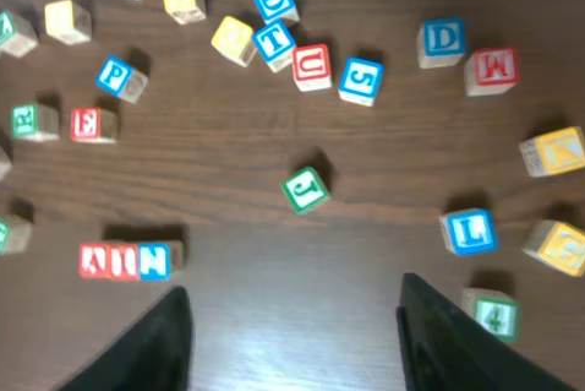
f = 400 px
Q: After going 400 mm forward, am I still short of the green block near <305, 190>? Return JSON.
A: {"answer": false}
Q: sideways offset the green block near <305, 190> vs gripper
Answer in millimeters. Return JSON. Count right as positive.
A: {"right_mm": 16}
